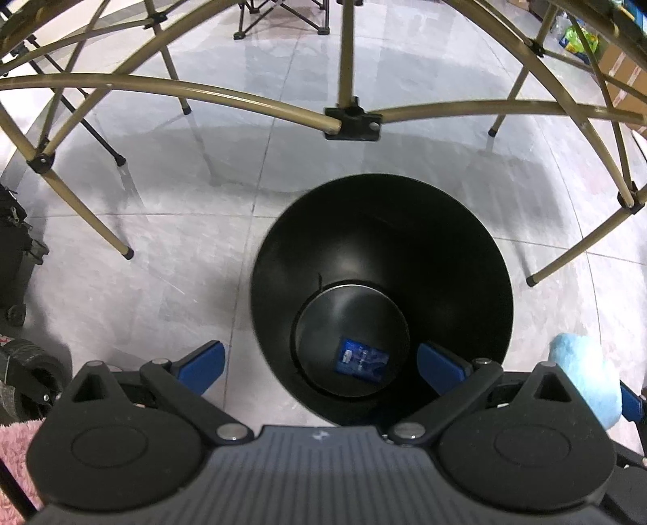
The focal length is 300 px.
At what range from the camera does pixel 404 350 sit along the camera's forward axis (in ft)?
1.531

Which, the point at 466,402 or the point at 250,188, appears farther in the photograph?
the point at 250,188

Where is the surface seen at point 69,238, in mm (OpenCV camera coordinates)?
(-612, -76, 539)

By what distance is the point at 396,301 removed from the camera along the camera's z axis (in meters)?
0.490

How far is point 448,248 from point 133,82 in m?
0.333

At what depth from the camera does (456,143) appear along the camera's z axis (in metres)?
0.645

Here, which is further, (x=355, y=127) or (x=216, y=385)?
(x=216, y=385)

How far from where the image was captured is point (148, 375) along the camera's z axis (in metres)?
0.078

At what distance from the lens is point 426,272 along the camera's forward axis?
361mm

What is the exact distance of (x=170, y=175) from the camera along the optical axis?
596 mm

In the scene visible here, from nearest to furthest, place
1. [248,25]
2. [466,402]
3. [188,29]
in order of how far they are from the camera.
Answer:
[466,402], [188,29], [248,25]

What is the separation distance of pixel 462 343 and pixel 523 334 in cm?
31.2

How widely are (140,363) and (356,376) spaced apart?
1.242 feet

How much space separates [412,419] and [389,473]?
0.064 ft

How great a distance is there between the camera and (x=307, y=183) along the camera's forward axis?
1.923 feet

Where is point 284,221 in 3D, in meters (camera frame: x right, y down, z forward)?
(-0.031, -0.041, 0.248)

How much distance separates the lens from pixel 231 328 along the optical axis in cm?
48.2

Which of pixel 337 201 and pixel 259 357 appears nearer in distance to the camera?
pixel 337 201

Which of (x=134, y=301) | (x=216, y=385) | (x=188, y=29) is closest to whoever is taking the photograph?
(x=188, y=29)

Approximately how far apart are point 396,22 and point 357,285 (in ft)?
3.855

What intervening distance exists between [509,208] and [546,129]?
1.544 ft

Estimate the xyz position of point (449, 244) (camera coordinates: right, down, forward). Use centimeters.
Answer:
(13.0, -2.7, 28.8)

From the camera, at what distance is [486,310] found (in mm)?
253
